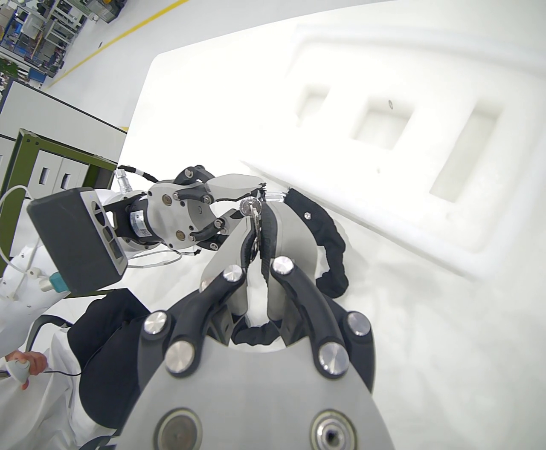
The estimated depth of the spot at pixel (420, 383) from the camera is 0.189 metres.
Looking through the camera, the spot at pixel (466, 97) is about 0.168 metres away.
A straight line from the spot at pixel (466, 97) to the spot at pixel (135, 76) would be 3.031 metres long.
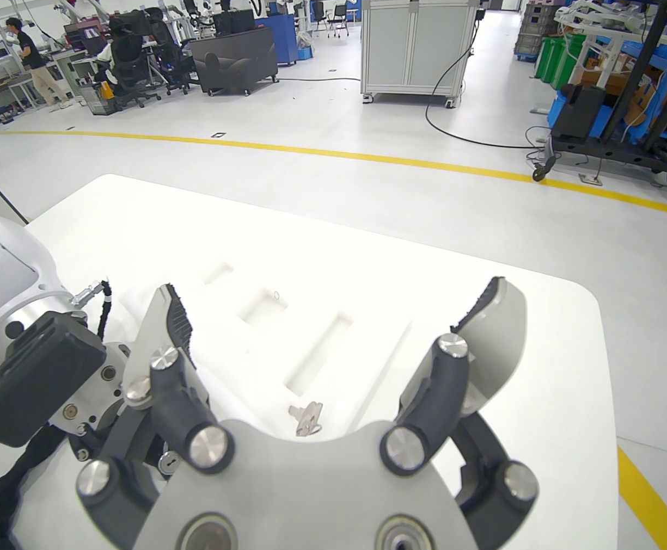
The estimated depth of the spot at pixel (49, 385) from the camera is 0.122 metres.
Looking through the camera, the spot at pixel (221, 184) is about 1.803 metres away.
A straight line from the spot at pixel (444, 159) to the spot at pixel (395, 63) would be 1.311 metres long.
